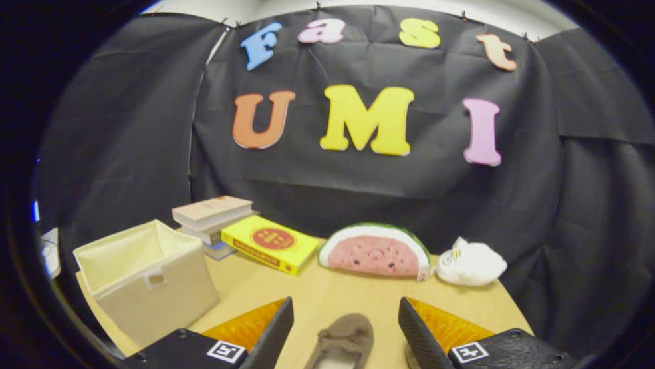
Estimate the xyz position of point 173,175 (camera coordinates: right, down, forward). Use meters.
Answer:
(-0.853, -0.083, 0.944)

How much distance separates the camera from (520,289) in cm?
58.1

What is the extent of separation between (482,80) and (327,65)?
67.7 cm

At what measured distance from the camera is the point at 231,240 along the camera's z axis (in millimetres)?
552

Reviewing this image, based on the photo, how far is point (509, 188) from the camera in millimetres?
637

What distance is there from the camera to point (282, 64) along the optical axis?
0.871 meters

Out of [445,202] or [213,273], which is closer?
[213,273]

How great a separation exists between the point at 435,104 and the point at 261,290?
2.963 ft

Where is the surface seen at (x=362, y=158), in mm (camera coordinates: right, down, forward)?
(132, -116, 808)

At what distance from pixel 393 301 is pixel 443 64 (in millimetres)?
1000

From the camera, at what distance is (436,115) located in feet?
2.335

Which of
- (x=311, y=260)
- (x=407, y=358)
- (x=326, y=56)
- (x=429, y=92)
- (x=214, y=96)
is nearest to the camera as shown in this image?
(x=407, y=358)

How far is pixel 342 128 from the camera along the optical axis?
821 millimetres

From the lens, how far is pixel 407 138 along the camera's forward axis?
0.753 metres

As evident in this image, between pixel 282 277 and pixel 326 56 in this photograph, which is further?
pixel 326 56

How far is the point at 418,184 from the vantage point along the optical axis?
0.751 metres

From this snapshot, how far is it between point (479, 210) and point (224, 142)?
1.213m

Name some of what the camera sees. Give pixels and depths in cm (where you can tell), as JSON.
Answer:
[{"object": "watermelon-slice cushion", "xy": [375, 251], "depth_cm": 50.3}, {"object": "table", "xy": [348, 288], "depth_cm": 44.8}, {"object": "white plush toy", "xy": [469, 262], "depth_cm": 41.5}, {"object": "yellow book", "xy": [270, 244], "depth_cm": 55.7}, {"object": "box", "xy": [145, 280]}]
